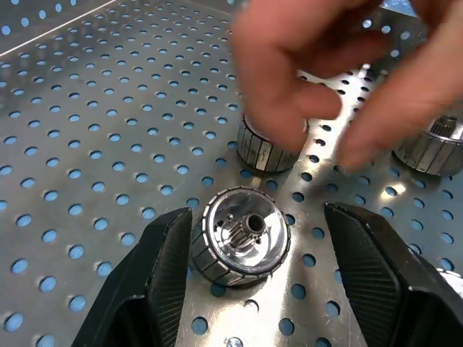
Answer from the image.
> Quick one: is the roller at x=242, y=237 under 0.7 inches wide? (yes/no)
no
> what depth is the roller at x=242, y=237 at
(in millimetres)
The roller at x=242, y=237 sits about 110 millimetres away.
